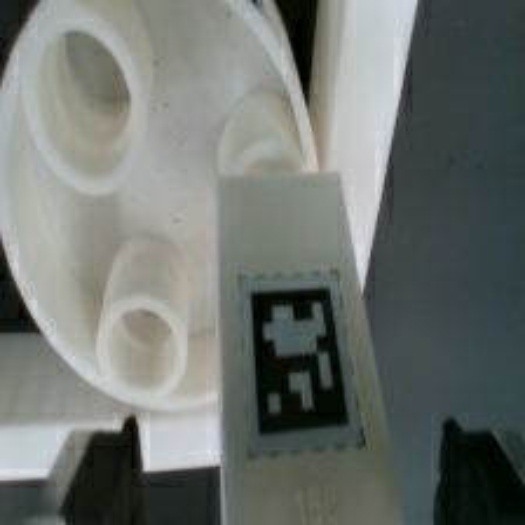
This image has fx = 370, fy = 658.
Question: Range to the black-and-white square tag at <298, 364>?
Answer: 8.4 cm from the camera.

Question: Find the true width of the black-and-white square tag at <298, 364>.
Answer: I'd estimate 2.4 cm.

